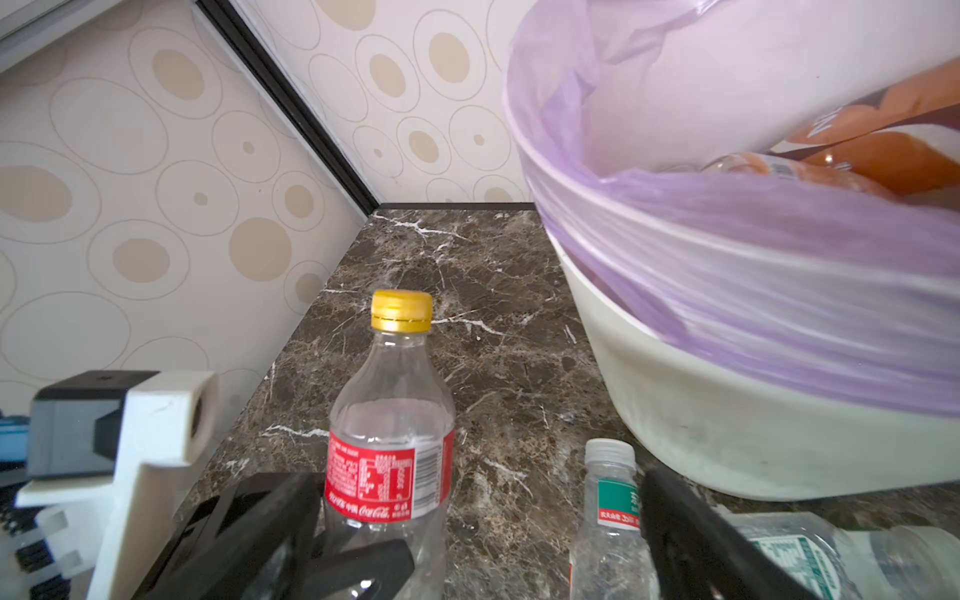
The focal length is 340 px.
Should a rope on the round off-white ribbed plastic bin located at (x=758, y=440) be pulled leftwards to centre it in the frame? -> yes
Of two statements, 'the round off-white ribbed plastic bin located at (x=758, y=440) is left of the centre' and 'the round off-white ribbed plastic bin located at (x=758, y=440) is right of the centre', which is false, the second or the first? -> the first
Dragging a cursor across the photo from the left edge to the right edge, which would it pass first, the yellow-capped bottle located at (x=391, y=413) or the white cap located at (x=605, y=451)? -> the yellow-capped bottle
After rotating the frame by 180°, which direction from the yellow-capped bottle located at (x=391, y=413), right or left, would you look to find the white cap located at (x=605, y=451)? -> left
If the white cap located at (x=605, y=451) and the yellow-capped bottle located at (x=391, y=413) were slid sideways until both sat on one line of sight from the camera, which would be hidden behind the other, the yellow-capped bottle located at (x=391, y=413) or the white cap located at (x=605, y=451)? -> the white cap
